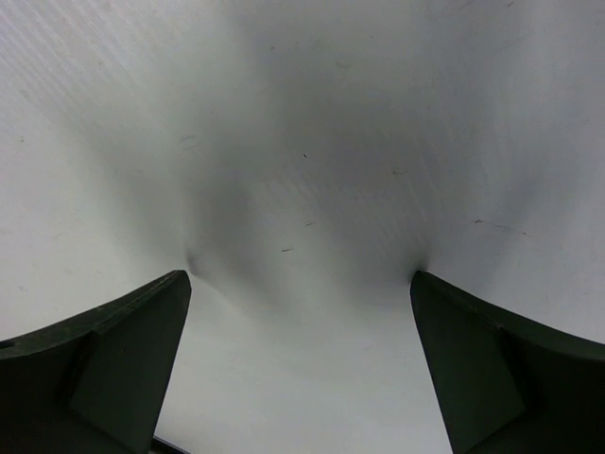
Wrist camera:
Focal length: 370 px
| depth margin the spot at pixel (382, 271) over the spot at pixel (458, 421) | 3.8 cm |
| range to the spot at pixel (169, 246) | 14.2 cm |
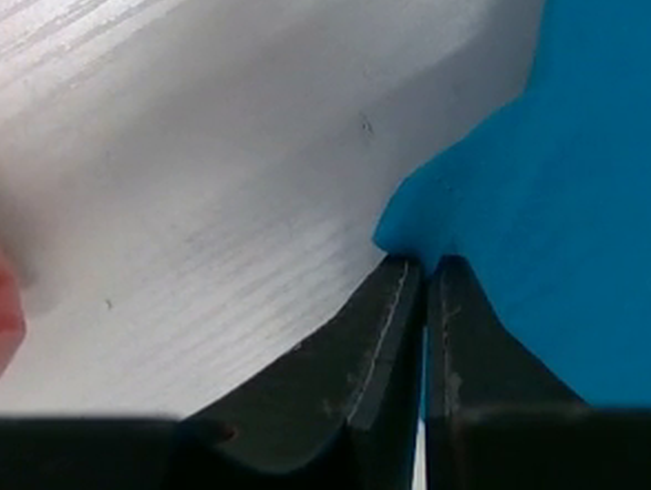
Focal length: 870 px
| range to the spot at pixel (204, 324) | 20.4 cm |
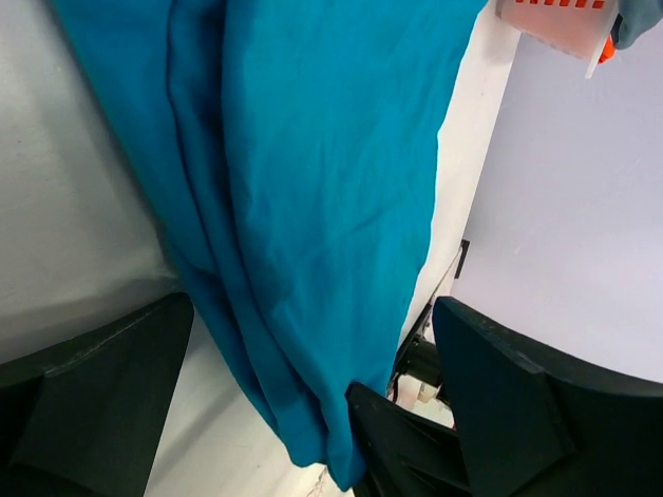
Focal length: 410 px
| range to the spot at pixel (304, 416) | 16.9 cm |
